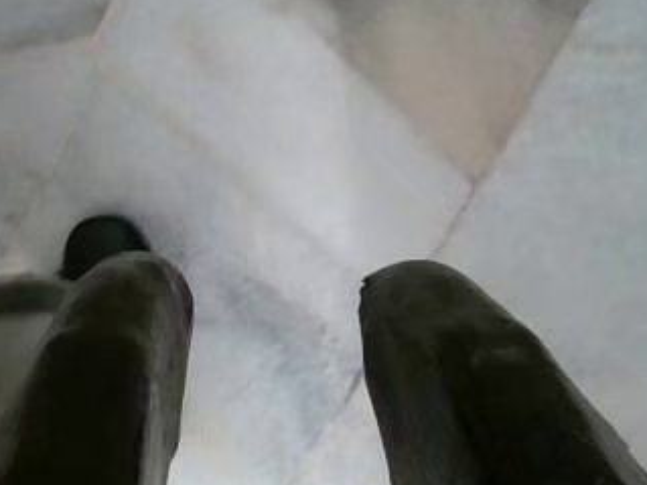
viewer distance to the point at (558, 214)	673 millimeters
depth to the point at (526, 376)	70 millimeters
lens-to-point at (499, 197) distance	665 millimeters
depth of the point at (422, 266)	98 millimeters
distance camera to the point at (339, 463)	673 millimeters
